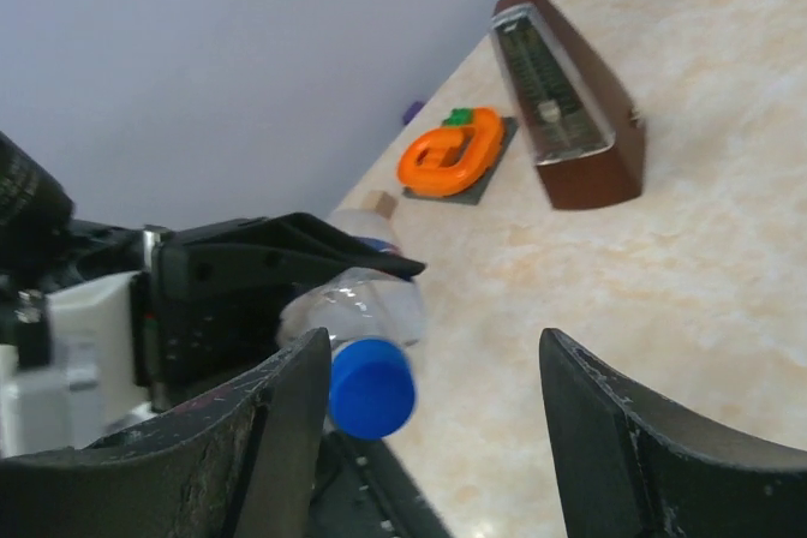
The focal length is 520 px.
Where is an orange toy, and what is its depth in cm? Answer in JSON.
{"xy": [450, 155], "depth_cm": 64.3}
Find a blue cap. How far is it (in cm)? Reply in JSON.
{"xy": [372, 395], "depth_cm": 17.3}
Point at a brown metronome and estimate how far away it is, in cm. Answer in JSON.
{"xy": [581, 121], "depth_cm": 44.2}
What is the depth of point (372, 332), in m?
0.206
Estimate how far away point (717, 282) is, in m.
0.403
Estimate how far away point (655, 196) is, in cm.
47.7
